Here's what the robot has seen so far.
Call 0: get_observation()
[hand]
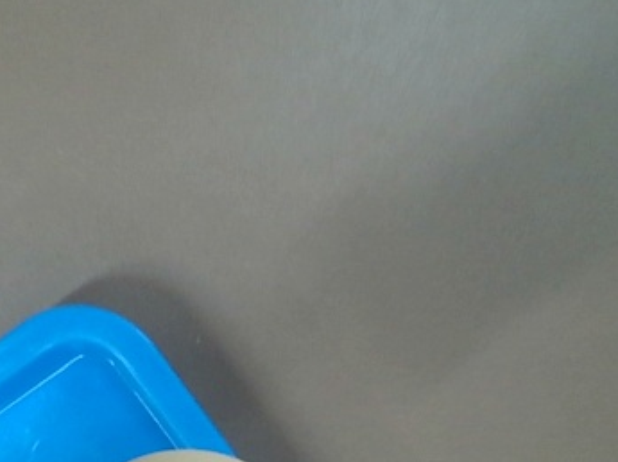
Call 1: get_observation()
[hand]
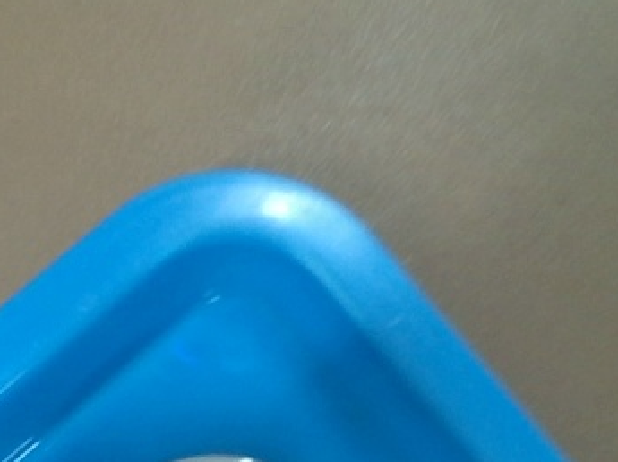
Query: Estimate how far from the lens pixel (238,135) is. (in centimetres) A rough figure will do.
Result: ~17 cm
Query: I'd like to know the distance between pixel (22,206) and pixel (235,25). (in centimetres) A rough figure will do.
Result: ~7 cm
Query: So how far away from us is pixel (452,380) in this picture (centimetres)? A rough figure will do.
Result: ~14 cm
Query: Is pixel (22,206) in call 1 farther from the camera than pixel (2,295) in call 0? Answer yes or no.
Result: No
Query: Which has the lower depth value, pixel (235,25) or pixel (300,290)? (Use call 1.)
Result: Pixel (300,290)
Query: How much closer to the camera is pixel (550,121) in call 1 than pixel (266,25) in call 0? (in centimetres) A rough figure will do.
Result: 11 cm
